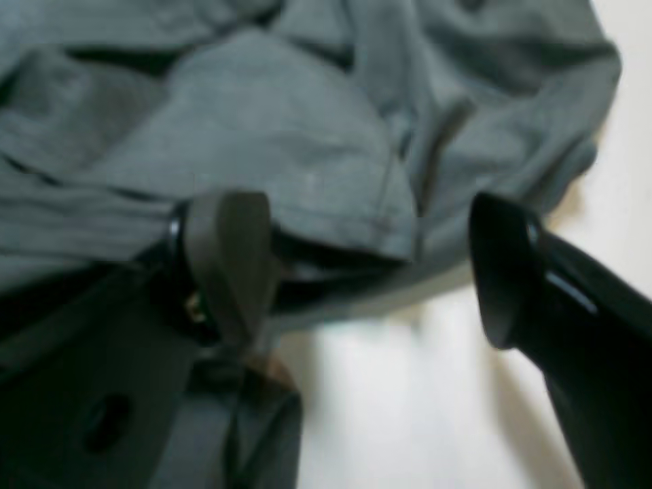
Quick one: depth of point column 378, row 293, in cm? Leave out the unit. 18
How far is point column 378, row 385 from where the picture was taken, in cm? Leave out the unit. 17
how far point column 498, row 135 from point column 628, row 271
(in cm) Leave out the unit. 10
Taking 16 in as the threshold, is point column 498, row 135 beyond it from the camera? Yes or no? no
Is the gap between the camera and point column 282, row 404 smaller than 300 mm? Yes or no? yes
